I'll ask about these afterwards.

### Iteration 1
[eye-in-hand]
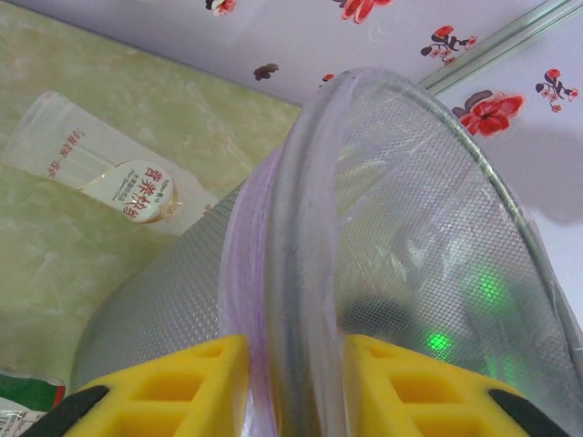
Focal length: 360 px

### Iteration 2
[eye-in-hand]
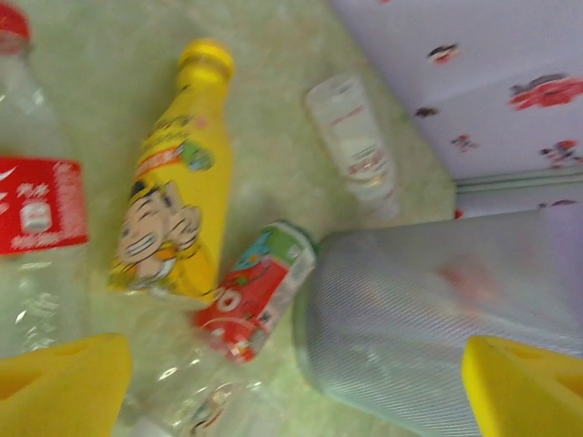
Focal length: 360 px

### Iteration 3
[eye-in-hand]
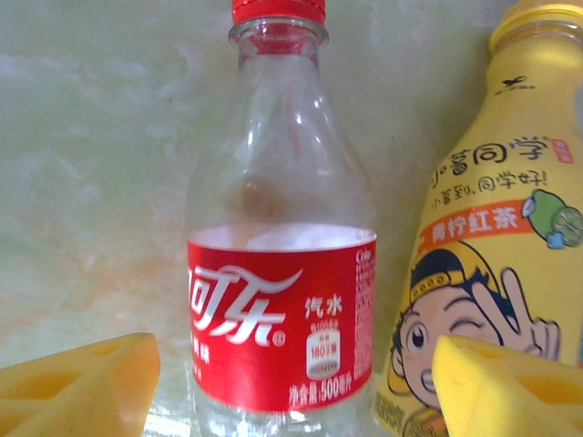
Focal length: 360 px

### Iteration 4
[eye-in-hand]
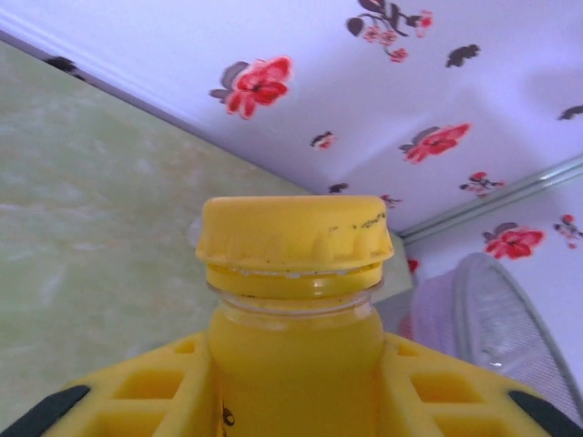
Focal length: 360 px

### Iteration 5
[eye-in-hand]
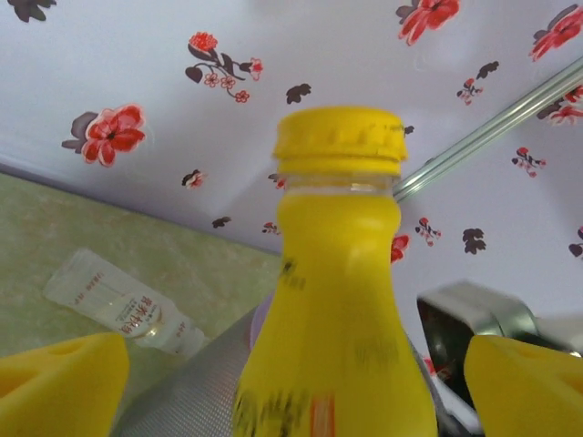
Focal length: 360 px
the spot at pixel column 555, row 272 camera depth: 66 cm
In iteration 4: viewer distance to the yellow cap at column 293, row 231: 6 cm
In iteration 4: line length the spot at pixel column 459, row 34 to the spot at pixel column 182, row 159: 39 cm
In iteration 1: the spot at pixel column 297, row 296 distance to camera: 9 cm
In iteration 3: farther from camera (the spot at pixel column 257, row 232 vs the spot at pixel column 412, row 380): the spot at pixel column 412, row 380
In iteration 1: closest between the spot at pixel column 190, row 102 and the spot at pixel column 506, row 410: the spot at pixel column 506, row 410
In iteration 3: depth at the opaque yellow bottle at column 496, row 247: 13 cm
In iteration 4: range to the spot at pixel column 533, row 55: 48 cm
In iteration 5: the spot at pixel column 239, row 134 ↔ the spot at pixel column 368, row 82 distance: 23 cm
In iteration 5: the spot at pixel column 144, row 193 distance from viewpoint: 60 cm
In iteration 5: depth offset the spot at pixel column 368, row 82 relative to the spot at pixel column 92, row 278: 18 cm
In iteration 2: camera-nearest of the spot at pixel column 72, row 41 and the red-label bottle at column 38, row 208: the red-label bottle at column 38, row 208
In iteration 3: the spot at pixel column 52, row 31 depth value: 12 cm
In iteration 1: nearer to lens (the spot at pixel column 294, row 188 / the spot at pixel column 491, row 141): the spot at pixel column 294, row 188
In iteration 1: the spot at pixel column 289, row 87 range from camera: 61 cm
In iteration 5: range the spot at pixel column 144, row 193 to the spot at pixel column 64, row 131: 16 cm
